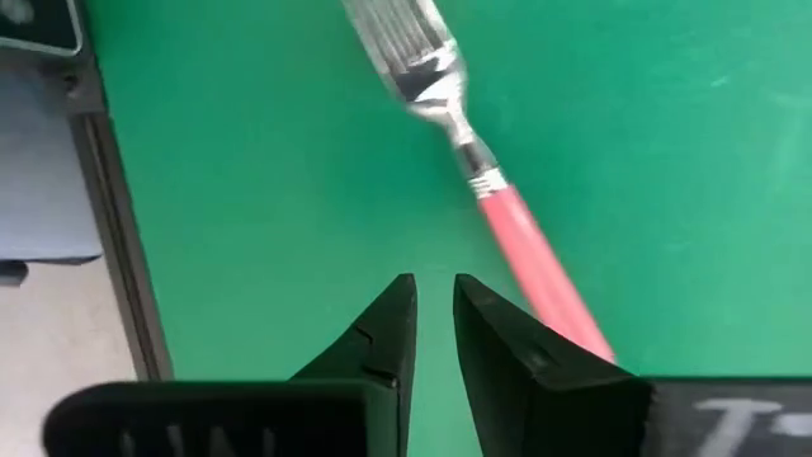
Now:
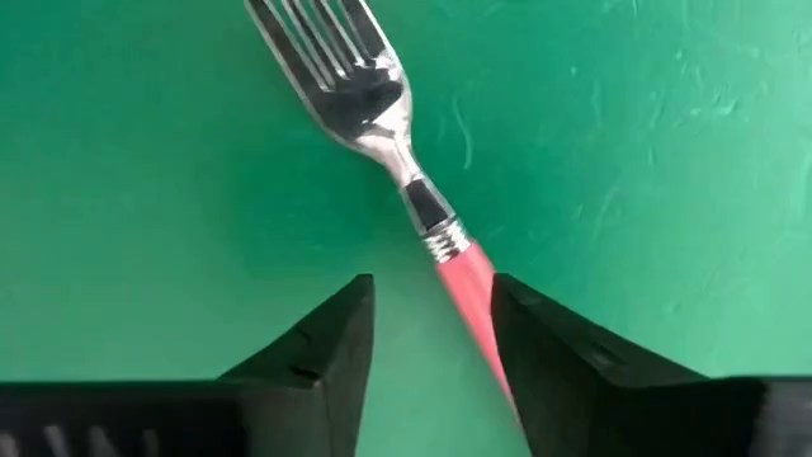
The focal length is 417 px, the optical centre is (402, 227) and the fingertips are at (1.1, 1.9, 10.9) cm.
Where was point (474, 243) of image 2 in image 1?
[511, 185]
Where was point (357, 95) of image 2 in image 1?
[424, 74]
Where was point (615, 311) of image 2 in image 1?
[624, 247]
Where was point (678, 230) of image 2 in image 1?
[679, 181]
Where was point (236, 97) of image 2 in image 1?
[337, 83]
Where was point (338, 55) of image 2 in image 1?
[414, 42]
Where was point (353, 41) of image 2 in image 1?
[425, 33]
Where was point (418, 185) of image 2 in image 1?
[467, 141]
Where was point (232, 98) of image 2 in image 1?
[334, 84]
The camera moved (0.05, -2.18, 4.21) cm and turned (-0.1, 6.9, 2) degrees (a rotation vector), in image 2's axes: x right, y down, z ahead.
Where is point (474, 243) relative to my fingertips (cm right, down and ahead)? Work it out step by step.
Match in image 1: (511, 185)
Lens distortion: small
Without the rotation = (511, 185) rotated by (0.1, -6.9, -2) degrees = (457, 182)
Parallax in y = 182 − 243 = -61 px
Pixels from centre = 182 − 227 = -45 px
Depth = (focal length × move down − pixels from centre × move ahead) ÷ parallax = (417 × (-2.18) − (-45) × 4.21) ÷ (-61) = (-909.06 − (-189.45)) ÷ (-61) = -719.61 ÷ (-61) = 11.8 cm
Right of the camera = (x − centre x) × depth ÷ focal length = (474 − 402) × 11.8 ÷ 417 = 2.0 cm
Down from the camera = (y − centre y) × depth ÷ focal length = (243 − 227) × 11.8 ÷ 417 = 0.5 cm
From the fingertips = (right, down, depth) − fingertips = (2.0, 0.5, 11.8) − (1.1, 1.9, 10.9) = (0.9, -1.4, 0.9) cm
Between the fingers? maybe
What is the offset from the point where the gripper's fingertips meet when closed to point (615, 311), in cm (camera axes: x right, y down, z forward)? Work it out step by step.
Match in image 1: (624, 247)
Lens distortion: small
Without the rotation = (624, 247) rotated by (0.1, -6.9, -2) degrees = (564, 239)
Parallax in y = 239 − 311 = -72 px
Pixels from centre = 239 − 227 = 12 px
Depth = (focal length × move down − pixels from centre × move ahead) ÷ parallax = (417 × (-2.18) − 12 × 4.21) ÷ (-72) = (-909.06 − 50.52) ÷ (-72) = -959.58 ÷ (-72) = 13.3 cm
Right of the camera = (x − centre x) × depth ÷ focal length = (615 − 402) × 13.3 ÷ 417 = 6.8 cm
Down from the camera = (y − centre y) × depth ÷ focal length = (311 − 227) × 13.3 ÷ 417 = 2.7 cm
From the fingertips = (right, down, depth) − fingertips = (6.8, 2.7, 13.3) − (1.1, 1.9, 10.9) = (5.7, 0.8, 2.4) cm
Between the fingers? no
